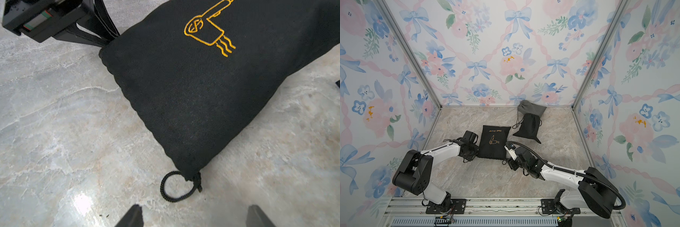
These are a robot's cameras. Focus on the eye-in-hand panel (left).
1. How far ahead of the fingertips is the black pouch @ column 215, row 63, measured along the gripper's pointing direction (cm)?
11.4 cm
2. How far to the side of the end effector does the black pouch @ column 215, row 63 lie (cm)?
right: 1.7 cm
